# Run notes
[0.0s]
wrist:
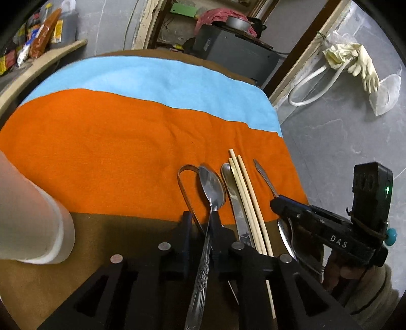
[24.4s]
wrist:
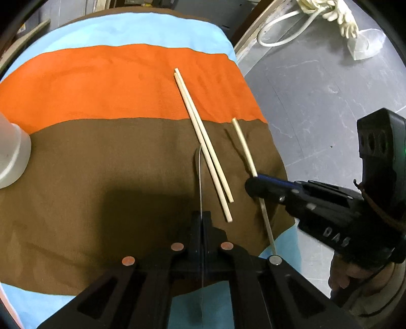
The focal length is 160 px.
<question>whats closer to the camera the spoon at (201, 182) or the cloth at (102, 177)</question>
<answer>cloth</answer>
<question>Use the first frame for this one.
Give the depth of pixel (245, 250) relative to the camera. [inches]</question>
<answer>2.9</answer>
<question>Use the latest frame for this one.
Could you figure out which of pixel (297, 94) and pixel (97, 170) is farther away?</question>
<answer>pixel (297, 94)</answer>
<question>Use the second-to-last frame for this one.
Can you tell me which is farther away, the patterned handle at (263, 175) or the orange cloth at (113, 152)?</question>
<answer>patterned handle</answer>
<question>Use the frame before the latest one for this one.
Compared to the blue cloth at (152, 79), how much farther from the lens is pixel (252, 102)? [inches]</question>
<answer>3.1</answer>
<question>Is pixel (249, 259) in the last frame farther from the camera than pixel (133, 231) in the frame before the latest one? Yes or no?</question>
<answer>no</answer>
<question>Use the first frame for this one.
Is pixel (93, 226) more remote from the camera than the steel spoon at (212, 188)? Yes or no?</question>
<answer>no</answer>
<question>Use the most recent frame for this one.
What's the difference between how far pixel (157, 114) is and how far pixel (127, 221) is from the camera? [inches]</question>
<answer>1.4</answer>
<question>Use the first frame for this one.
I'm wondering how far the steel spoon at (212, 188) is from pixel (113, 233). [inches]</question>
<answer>3.8</answer>
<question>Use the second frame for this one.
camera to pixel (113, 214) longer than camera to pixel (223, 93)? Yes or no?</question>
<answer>no</answer>
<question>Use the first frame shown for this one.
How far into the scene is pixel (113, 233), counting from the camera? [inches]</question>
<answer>4.0</answer>
